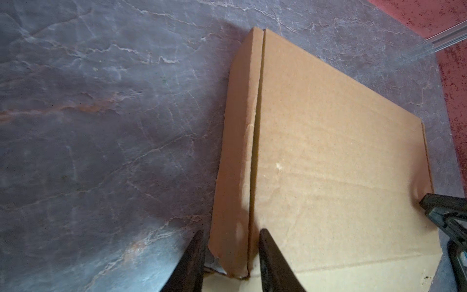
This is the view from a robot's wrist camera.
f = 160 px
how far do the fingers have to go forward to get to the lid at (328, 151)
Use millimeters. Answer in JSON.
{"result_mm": 57}
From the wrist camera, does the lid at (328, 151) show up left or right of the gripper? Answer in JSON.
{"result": "right"}
